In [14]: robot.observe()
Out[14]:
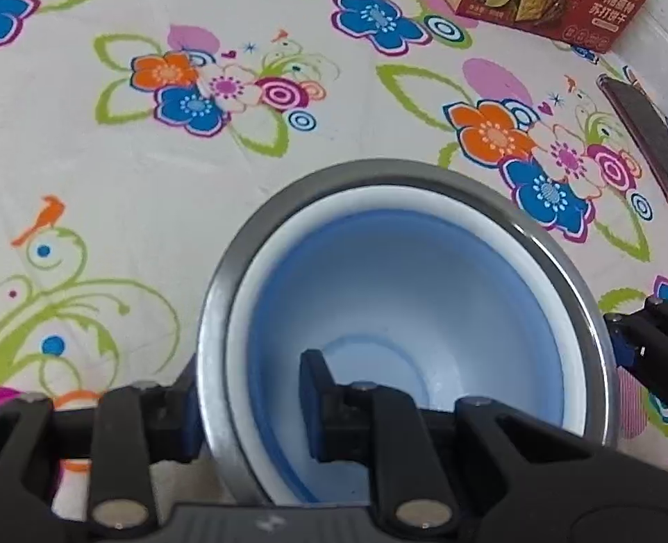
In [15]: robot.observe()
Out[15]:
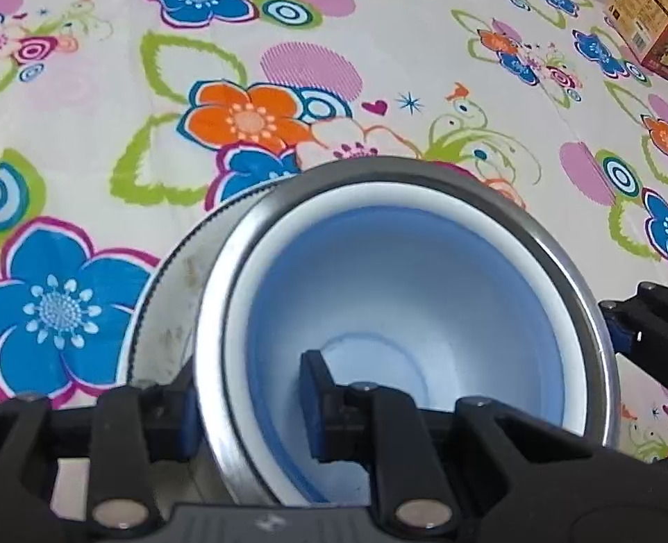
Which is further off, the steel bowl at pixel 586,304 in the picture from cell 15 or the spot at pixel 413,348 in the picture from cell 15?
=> spot at pixel 413,348 in the picture from cell 15
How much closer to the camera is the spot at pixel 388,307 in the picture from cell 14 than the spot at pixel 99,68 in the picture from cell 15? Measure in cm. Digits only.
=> 7.1
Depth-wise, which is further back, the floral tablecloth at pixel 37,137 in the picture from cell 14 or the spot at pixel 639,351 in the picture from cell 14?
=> floral tablecloth at pixel 37,137 in the picture from cell 14
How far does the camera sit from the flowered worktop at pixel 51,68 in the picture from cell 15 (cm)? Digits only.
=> 24.1
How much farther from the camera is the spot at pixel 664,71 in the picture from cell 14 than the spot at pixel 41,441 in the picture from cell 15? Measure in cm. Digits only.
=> 39.4
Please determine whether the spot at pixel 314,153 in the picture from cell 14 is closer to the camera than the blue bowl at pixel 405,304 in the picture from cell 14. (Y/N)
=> N
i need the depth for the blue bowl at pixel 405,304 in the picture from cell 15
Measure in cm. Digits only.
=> 18.3
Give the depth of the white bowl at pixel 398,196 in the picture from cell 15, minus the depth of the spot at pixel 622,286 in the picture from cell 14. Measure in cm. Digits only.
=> -14.3
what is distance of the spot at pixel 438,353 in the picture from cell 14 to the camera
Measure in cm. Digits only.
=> 18.7
